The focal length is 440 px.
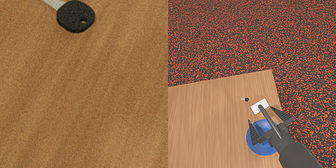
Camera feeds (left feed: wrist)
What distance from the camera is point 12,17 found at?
0.740ft

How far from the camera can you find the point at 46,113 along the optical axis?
0.196 m

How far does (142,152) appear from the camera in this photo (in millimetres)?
189

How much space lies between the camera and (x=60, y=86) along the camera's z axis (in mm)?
204

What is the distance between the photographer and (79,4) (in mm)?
229
